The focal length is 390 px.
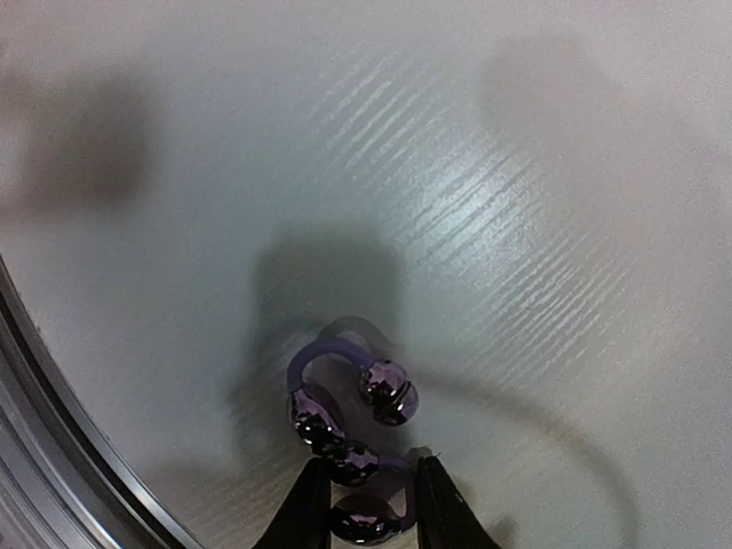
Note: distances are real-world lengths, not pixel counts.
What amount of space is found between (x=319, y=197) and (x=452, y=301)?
4.2 centimetres

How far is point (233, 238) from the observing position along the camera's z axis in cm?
9.9

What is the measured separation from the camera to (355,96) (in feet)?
0.313

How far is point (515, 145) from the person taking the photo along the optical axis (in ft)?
0.304

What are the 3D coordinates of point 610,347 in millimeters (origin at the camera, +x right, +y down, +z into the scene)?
(66, 20, 92)

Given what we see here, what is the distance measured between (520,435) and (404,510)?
0.038 metres

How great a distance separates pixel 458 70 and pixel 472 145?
22 millimetres

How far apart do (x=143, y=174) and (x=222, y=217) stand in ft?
0.104

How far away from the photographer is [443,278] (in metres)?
0.095

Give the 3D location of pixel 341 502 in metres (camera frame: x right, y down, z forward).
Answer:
(-0.007, 0.058, 0.087)

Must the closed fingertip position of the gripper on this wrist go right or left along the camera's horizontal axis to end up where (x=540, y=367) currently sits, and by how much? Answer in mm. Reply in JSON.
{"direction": "right", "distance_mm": 44}

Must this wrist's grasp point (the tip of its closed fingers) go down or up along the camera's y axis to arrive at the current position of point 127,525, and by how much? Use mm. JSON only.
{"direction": "down", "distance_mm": 44}

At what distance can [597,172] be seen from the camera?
9.1 cm

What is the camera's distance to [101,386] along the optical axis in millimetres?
104

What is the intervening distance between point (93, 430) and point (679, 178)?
20.8 cm

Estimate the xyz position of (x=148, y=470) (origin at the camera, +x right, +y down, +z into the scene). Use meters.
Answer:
(-0.073, 0.066, 0.104)

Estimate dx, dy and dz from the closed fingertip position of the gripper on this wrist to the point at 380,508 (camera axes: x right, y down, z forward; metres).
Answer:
(0.002, 0.005, -0.009)

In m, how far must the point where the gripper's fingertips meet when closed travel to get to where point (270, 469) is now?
0.030

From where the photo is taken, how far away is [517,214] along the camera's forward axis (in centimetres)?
9.3

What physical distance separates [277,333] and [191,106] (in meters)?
0.070

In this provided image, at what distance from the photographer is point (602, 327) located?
0.092 metres

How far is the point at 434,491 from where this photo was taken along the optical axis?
74mm
